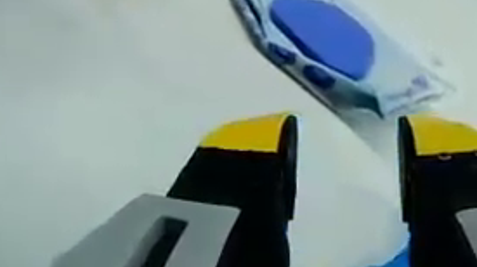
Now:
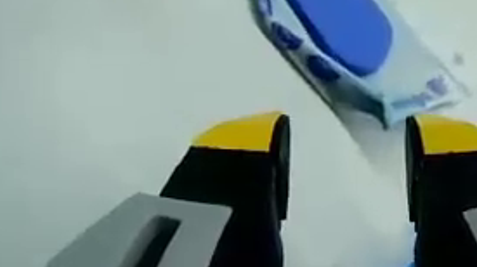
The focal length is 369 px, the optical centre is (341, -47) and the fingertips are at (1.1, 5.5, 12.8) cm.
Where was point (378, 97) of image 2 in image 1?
[372, 93]
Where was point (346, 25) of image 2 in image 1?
[332, 39]
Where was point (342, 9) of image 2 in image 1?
[327, 27]
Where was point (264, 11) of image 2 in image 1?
[259, 35]
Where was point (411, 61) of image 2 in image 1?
[396, 64]
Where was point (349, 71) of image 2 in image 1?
[343, 76]
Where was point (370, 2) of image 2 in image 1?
[350, 19]
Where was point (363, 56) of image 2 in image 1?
[353, 63]
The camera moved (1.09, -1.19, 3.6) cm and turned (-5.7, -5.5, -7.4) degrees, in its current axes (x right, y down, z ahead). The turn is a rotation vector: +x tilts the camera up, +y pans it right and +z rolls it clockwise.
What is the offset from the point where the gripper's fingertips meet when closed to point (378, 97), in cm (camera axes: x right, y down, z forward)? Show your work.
In image 1: (372, 93)
Lens distortion: small
Corrected for the turn = (372, 93) rotated by (5.7, 5.5, 7.4) degrees = (391, 59)
Shift in y = 59 − 97 = -38 px
Pixels from centre = 59 − (-47) = 106 px
Depth = (focal length × move down − pixels from centre × move ahead) ÷ shift = (369 × (-1.19) − 106 × 3.6) ÷ (-38) = (-439.11 − 381.6) ÷ (-38) = -820.71 ÷ (-38) = 21.6 cm
Right of the camera ≈ 2.3 cm
Down from the camera ≈ 8.9 cm
From the fingertips = (right, down, depth) − fingertips = (2.3, 8.9, 21.6) − (1.1, 5.5, 12.8) = (1.2, 3.4, 8.8) cm
Is that point where the fingertips would close? no
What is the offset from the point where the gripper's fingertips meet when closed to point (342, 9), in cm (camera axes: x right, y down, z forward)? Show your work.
In image 1: (327, 27)
Lens distortion: small
Corrected for the turn = (327, 27) rotated by (5.7, 5.5, 7.4) degrees = (355, -11)
Shift in y = -11 − 9 = -20 px
Pixels from centre = -11 − (-47) = 36 px
Depth = (focal length × move down − pixels from centre × move ahead) ÷ shift = (369 × (-1.19) − 36 × 3.6) ÷ (-20) = (-439.11 − 129.6) ÷ (-20) = -568.71 ÷ (-20) = 28.4 cm
Right of the camera = (x − centre x) × depth ÷ focal length = (342 − 341) × 28.4 ÷ 369 = 0.1 cm
Down from the camera = (y − centre y) × depth ÷ focal length = (9 − (-47)) × 28.4 ÷ 369 = 4.3 cm
From the fingertips = (right, down, depth) − fingertips = (0.1, 4.3, 28.4) − (1.1, 5.5, 12.8) = (-1.0, -1.2, 15.6) cm
Is that point where the fingertips would close? no
